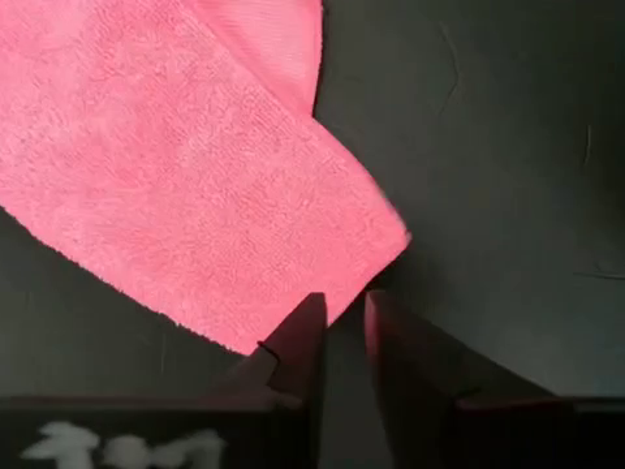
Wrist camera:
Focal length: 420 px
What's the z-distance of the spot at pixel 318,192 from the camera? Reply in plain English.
Roughly 0.183 m.

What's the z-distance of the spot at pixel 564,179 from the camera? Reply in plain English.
Roughly 0.189 m.

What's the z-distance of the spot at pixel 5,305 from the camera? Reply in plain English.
Roughly 0.220 m.

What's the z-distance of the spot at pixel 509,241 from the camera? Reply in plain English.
Roughly 0.191 m.

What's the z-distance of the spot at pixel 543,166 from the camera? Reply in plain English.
Roughly 0.190 m.

